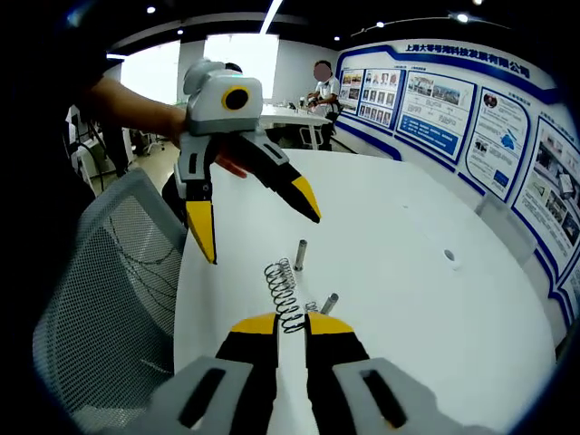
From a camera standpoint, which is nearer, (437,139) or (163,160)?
(437,139)

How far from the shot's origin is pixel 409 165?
3.193ft

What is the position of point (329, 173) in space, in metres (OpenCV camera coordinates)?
(0.125, -0.175, 0.636)

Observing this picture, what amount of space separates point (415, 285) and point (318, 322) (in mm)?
298

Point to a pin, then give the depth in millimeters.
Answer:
[299,255], 283 millimeters

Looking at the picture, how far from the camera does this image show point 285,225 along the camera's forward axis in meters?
0.390

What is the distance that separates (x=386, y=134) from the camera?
8.462 feet

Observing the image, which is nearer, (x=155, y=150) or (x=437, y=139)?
(x=437, y=139)

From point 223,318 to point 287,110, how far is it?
302.0 centimetres

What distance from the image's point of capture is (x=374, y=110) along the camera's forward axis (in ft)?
8.815

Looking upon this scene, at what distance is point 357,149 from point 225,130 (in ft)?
12.372

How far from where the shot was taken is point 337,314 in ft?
0.804

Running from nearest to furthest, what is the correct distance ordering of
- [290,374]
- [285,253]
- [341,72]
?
[290,374]
[285,253]
[341,72]

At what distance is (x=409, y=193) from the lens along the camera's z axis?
0.617 metres

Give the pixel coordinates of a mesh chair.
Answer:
[109,300]

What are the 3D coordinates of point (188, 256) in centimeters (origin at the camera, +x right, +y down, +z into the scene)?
(-18.1, 5.5, 29.3)

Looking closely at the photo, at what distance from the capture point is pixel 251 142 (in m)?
0.186

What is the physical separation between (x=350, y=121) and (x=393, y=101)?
4.441 ft

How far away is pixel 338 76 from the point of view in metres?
3.468
